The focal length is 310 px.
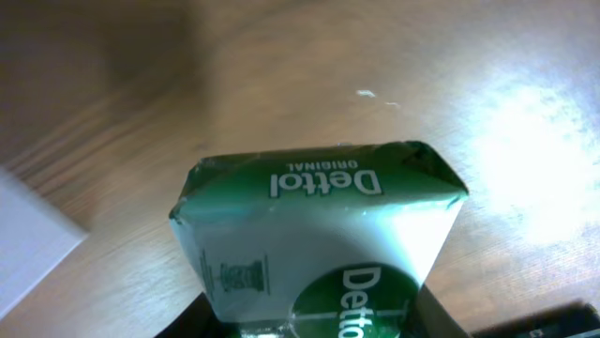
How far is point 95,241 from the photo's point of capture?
10.46 inches

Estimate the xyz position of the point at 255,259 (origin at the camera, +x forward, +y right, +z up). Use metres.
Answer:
(0.059, -0.008, -0.018)

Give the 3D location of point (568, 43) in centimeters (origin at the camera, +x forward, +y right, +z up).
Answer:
(17.4, 15.6, 7.2)

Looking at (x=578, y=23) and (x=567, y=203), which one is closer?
(x=578, y=23)

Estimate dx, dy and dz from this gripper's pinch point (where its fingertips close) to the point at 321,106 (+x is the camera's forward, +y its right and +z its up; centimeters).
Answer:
(10.5, 1.6, 7.5)

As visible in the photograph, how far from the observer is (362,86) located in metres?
0.193

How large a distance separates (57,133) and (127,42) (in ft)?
0.307

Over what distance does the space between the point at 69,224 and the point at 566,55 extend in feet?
1.249

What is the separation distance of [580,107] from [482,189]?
7.5cm

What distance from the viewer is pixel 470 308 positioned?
0.880 ft

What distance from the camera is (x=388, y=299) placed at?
0.217 ft

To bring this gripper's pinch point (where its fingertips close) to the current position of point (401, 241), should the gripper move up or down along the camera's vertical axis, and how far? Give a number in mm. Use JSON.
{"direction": "up", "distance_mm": 21}

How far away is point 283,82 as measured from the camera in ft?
0.639

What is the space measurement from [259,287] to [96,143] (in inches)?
8.57

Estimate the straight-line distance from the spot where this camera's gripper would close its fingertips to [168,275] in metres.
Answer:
0.226

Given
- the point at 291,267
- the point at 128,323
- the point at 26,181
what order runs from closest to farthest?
the point at 291,267 < the point at 26,181 < the point at 128,323

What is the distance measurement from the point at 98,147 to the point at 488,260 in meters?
0.316

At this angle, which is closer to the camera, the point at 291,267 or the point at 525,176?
the point at 291,267

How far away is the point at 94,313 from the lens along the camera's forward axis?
0.308 metres

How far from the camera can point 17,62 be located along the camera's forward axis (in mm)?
201

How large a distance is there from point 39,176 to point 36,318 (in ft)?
0.610

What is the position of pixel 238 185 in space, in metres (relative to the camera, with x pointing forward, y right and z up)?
(0.060, -0.012, -0.003)

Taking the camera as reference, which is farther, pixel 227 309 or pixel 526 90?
pixel 526 90

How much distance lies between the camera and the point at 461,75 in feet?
0.608

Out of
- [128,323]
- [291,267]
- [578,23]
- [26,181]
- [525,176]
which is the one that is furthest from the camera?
[128,323]

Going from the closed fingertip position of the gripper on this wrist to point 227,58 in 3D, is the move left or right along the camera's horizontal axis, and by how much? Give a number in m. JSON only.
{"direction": "left", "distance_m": 0.044}

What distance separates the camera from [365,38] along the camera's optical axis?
0.592 feet
